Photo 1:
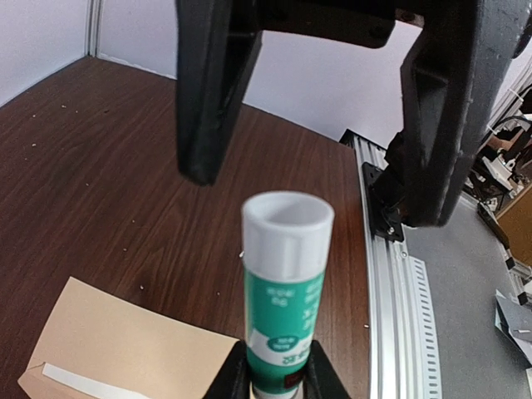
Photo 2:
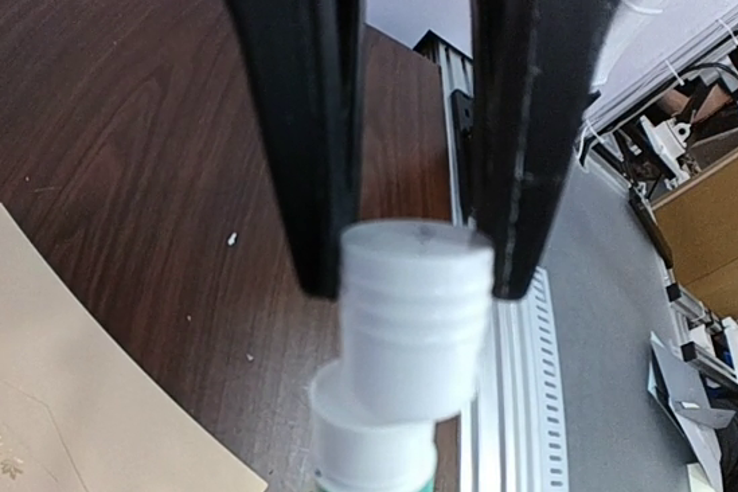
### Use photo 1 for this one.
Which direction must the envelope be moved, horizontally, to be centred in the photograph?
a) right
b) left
a

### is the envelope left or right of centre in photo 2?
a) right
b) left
b

